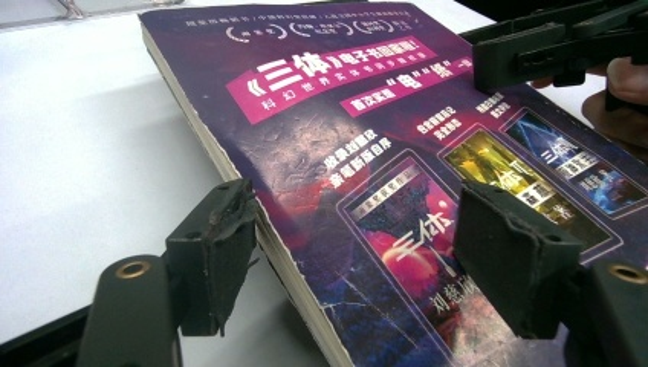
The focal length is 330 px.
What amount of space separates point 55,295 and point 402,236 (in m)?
0.115

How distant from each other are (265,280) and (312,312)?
1.98 inches

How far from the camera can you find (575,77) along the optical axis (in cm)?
17.6

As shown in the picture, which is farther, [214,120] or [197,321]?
[214,120]

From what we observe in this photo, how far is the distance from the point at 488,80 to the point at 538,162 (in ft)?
0.170

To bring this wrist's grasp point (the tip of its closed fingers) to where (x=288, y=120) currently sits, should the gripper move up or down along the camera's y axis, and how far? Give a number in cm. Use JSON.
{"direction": "up", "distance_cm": 3.0}

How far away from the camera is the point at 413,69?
0.176 meters

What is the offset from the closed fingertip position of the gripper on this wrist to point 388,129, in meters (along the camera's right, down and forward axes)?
(0.015, -0.029, 0.016)

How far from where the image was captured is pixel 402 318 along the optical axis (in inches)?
3.17

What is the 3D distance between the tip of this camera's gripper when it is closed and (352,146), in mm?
21

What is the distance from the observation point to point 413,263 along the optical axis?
0.296 feet

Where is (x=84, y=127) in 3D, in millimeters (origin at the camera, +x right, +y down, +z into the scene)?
(-115, -27, 158)

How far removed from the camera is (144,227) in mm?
133

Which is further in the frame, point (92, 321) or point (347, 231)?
point (347, 231)

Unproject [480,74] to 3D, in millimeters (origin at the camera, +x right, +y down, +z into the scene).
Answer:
(81, -57, 171)

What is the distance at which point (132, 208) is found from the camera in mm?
137

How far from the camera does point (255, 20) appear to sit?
0.169m

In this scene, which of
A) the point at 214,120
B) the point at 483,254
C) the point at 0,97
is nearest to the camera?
the point at 483,254

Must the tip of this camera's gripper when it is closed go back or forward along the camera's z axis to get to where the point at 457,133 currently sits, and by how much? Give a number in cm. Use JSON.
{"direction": "forward", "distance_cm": 3.5}

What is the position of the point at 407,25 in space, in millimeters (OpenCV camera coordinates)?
(52, -101, 210)

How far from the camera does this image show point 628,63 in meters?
0.168

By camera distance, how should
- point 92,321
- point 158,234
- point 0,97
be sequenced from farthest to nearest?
point 0,97
point 158,234
point 92,321

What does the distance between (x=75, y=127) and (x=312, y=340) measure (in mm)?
146

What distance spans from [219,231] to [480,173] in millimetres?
97

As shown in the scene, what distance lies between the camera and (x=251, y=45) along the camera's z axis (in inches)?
6.02

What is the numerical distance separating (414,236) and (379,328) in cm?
2.9
